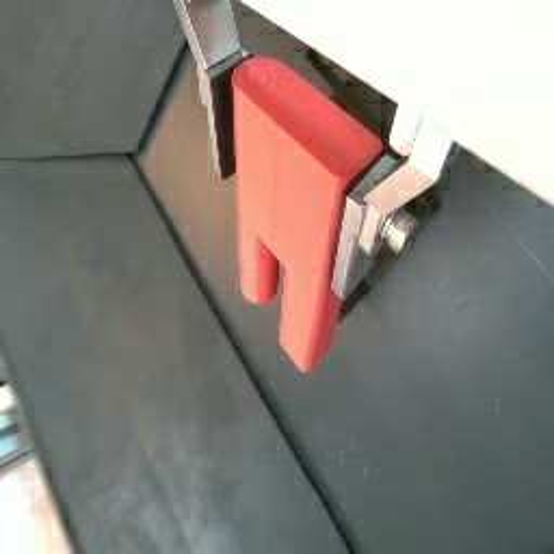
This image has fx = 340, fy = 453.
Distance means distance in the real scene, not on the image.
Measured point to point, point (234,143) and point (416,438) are 10.2 inches apart.
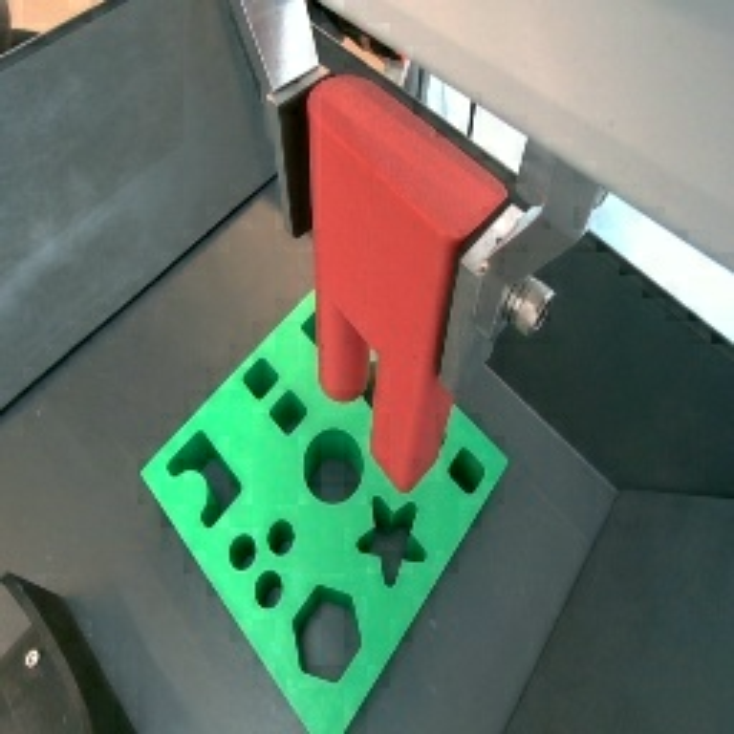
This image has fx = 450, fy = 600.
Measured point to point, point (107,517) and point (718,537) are 20.7 inches apart.
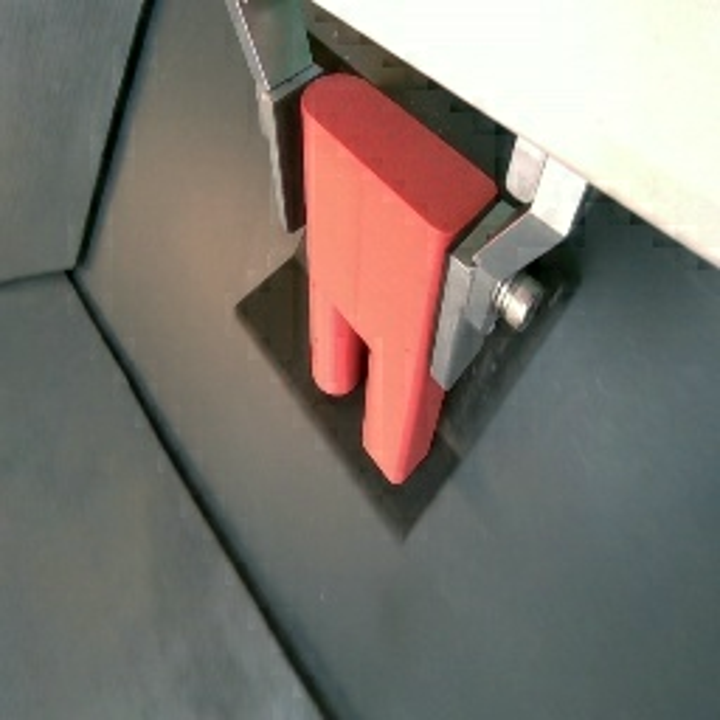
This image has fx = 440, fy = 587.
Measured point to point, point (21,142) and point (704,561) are 17.0 inches apart.
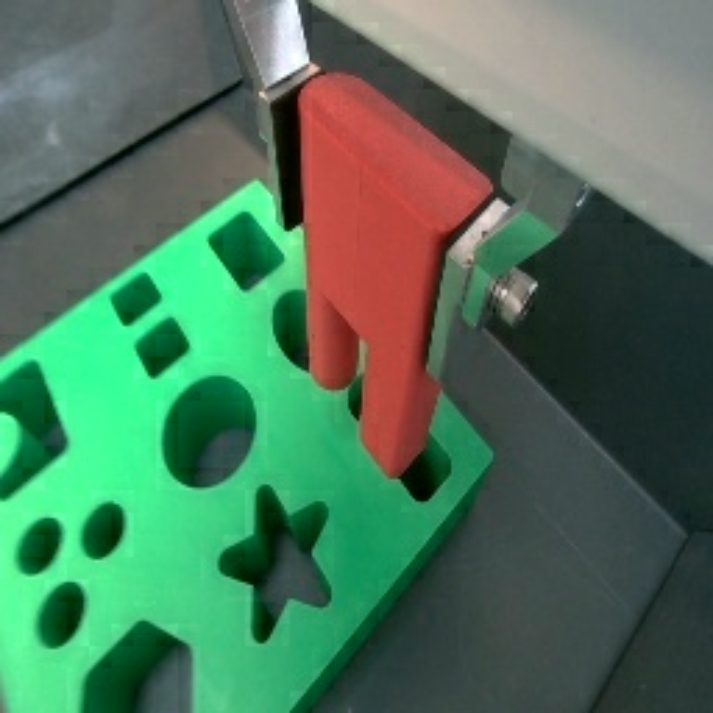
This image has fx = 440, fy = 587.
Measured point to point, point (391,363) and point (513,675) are 6.7 inches apart.
